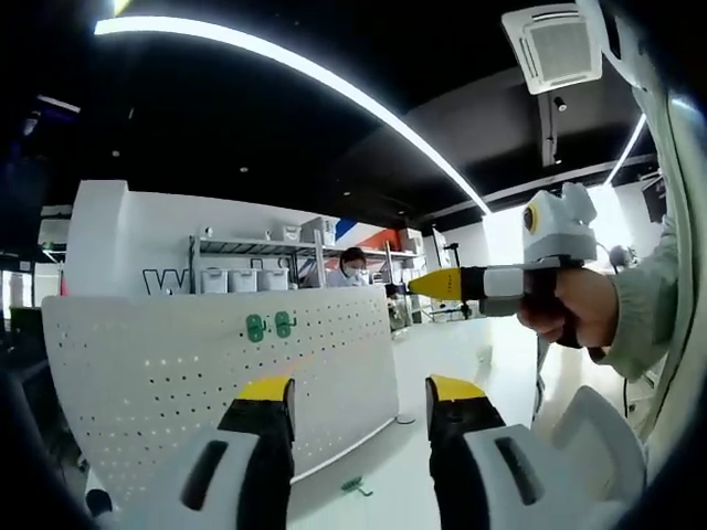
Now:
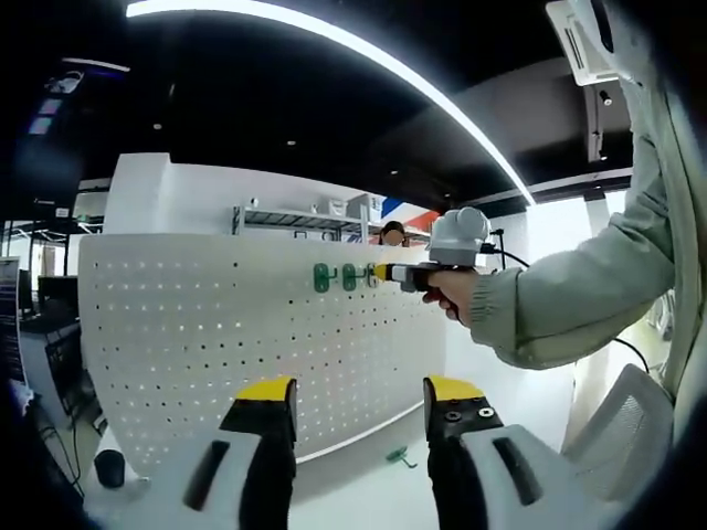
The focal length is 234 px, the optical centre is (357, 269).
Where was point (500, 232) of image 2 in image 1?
[455, 246]
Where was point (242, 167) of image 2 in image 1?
[197, 194]
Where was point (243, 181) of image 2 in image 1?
[199, 209]
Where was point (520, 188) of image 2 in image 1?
[475, 198]
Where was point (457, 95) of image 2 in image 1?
[408, 113]
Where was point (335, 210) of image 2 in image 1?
[289, 235]
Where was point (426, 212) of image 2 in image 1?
[381, 231]
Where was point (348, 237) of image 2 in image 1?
[304, 262]
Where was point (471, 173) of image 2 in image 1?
[424, 188]
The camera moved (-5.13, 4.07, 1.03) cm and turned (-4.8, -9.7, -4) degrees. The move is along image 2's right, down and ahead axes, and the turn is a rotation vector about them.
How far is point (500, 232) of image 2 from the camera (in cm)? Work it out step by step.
In image 1: (455, 246)
Lens distortion: too large to triangulate
Depth ≈ 190.5 cm
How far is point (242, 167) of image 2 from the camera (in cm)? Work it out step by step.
In image 1: (197, 194)
Lens distortion: too large to triangulate
Depth ≈ 262.6 cm
